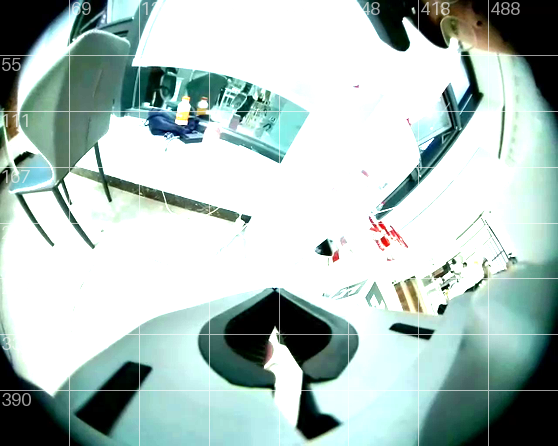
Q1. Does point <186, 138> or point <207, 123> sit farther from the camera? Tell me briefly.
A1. Point <207, 123>, I'd say.

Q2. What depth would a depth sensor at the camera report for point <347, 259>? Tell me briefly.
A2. 29.7 inches.

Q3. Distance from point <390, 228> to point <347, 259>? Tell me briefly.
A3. Roughly 22.6 inches in a straight line.

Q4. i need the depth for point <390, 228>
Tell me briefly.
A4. The camera is 36.0 inches from point <390, 228>.

